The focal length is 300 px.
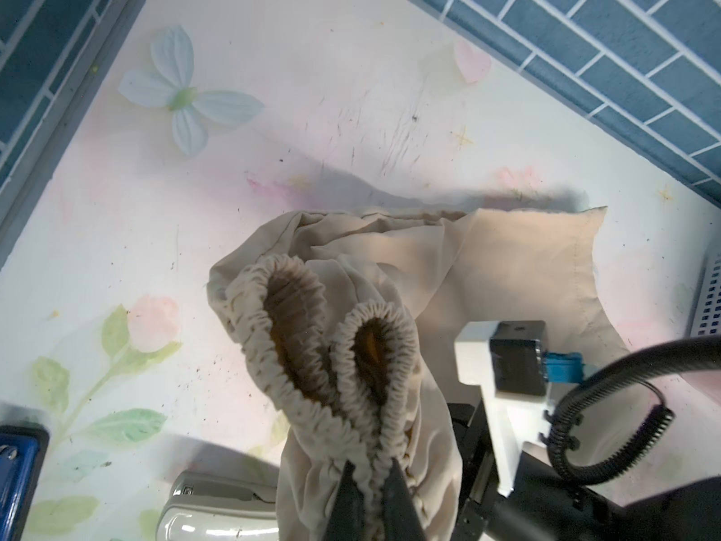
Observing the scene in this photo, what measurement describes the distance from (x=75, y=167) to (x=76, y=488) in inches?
9.56

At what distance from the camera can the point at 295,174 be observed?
311 mm

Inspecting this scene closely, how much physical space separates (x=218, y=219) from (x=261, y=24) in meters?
0.194

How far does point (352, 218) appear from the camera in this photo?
0.971 feet

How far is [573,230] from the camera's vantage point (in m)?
0.359

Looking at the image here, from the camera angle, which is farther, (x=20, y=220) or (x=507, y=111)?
(x=507, y=111)

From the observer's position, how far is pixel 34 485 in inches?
8.77

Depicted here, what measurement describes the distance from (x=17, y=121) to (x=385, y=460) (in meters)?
0.379

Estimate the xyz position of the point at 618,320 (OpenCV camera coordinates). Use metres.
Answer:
(0.348, 0.064, 0.392)

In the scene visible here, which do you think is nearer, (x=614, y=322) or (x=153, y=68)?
(x=153, y=68)

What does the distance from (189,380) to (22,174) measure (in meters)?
0.205

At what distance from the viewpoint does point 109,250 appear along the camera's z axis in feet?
0.866

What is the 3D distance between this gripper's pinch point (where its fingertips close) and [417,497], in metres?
0.022

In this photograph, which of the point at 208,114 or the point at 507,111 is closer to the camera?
the point at 208,114

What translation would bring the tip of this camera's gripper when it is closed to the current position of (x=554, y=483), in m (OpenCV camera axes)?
(0.119, 0.067, 0.087)

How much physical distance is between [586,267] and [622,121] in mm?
218

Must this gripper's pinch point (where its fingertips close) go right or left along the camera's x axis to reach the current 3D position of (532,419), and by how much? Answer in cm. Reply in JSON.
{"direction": "right", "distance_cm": 9.7}

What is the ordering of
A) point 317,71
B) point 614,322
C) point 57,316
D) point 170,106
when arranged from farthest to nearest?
point 614,322 > point 317,71 > point 170,106 > point 57,316

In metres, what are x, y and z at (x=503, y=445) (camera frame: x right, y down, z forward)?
(0.084, 0.097, 0.169)

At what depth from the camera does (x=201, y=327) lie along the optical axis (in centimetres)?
26.9

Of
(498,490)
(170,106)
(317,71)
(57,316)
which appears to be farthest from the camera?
(317,71)

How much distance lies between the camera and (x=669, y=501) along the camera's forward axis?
0.469ft

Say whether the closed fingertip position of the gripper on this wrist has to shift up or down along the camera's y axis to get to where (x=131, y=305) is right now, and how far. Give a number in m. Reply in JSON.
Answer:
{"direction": "up", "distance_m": 0.029}

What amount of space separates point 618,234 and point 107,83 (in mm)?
598

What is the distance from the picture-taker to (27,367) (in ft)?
0.782

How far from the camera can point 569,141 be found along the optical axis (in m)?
0.406

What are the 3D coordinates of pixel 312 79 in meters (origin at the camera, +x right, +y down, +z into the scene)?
(-0.050, -0.184, 0.330)
